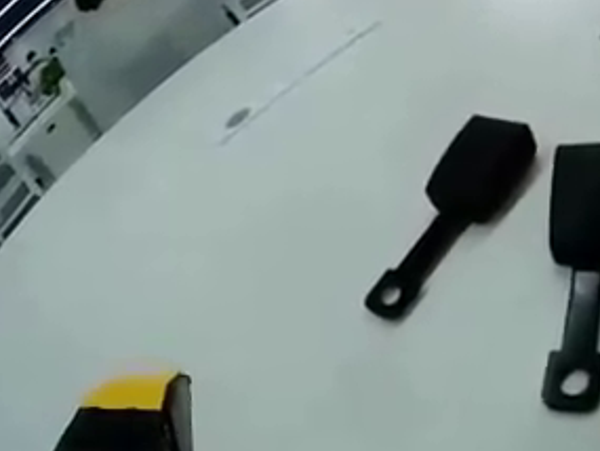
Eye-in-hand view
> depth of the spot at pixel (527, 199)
around 25.6 cm
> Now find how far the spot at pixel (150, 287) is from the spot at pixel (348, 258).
around 22.4 cm
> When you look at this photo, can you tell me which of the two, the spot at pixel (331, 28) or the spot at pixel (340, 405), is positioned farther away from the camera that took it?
the spot at pixel (331, 28)
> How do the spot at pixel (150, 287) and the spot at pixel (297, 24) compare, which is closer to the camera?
the spot at pixel (150, 287)
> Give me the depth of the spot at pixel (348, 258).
around 31.2 cm
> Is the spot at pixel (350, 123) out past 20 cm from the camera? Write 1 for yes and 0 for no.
1
